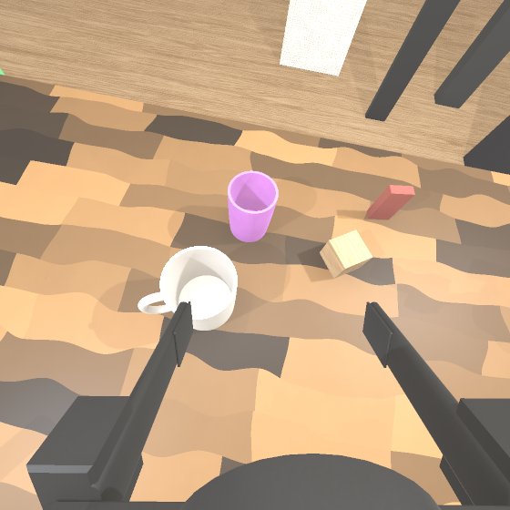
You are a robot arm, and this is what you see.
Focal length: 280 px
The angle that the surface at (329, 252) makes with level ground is 90°.
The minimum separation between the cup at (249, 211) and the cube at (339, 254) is 87 mm.
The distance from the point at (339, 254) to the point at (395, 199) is 126 mm.
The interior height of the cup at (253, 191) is 86 mm.
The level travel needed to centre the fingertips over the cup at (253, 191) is 185 mm.
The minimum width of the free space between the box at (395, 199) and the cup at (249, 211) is 168 mm.
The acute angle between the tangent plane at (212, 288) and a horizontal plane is 0°.
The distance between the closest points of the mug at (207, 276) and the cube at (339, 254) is 146 mm.
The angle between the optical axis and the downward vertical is 23°.
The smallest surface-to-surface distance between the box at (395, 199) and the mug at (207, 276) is 254 mm.
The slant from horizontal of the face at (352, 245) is 0°.
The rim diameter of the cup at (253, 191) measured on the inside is 58 mm.
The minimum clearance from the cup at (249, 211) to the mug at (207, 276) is 62 mm.
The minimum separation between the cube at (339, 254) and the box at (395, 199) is 65 mm.
